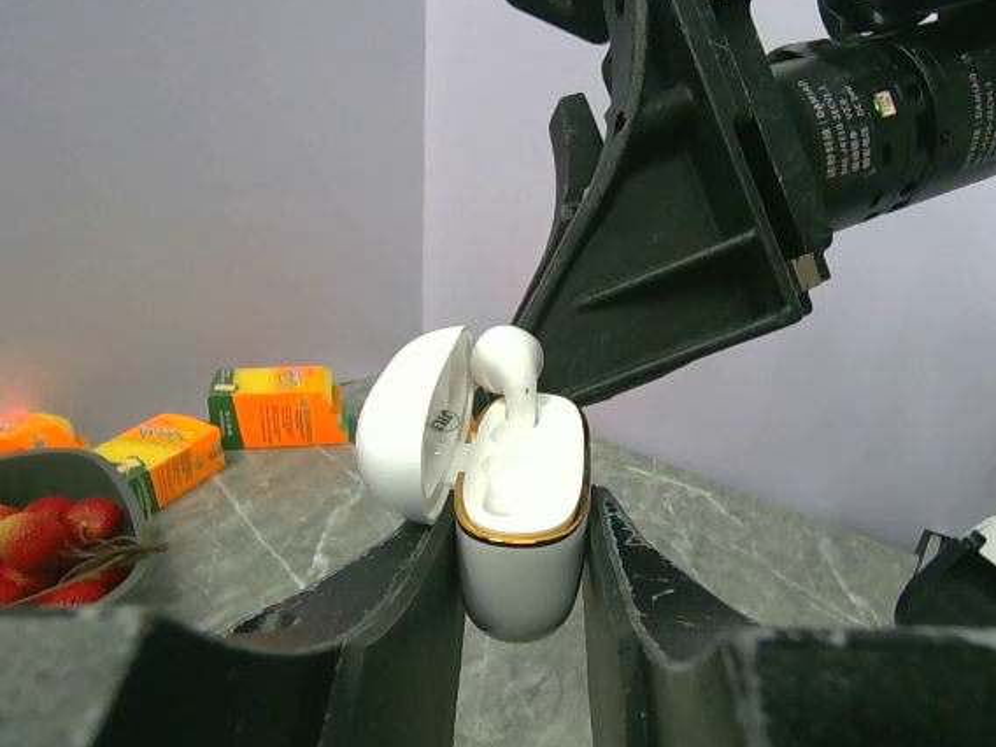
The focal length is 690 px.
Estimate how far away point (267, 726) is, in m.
0.05
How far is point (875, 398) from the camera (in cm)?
69.1
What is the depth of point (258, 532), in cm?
61.9
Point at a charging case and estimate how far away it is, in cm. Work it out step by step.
Location: (516, 483)
Edges: (398, 353), (579, 582)
Size in pixels = √((579 − 398)² + (582 − 353)²) = 292 px
Actual size ≈ 5.1 cm
Distance from the camera = focal length × actual size / size in pixels = 690 × 5.1 / 292 = 12.1 cm
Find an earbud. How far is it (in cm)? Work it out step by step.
Location: (509, 356)
Edges: (473, 372), (537, 379)
Size in pixels = √((537 − 473)² + (379 − 372)²) = 64 px
Actual size ≈ 1.4 cm
Distance from the camera = focal length × actual size / size in pixels = 690 × 1.4 / 64 = 15.1 cm
